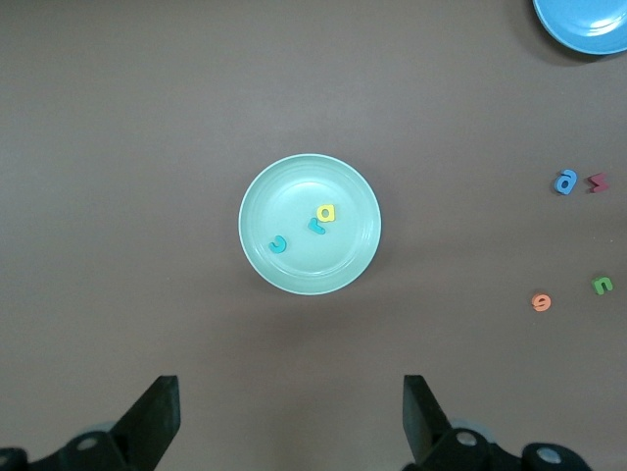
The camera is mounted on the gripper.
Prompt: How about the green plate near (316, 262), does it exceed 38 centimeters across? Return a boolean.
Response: false

